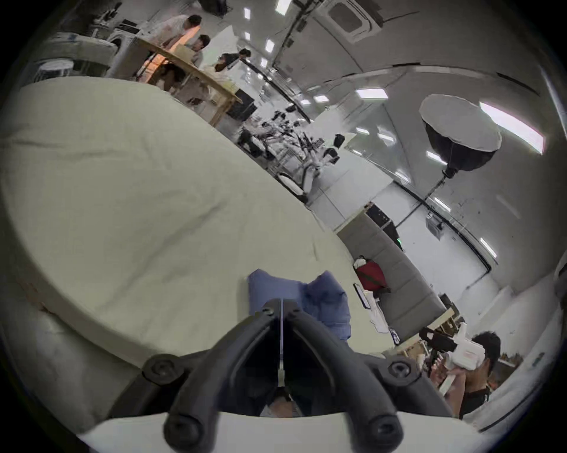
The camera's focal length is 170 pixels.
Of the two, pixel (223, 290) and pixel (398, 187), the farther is pixel (398, 187).
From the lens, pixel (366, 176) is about 306 cm away.
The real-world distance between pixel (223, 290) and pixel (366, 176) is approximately 352 cm.
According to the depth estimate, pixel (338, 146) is 259 cm from the camera.
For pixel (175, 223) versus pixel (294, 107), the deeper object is pixel (294, 107).
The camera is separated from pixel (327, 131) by 541 cm.
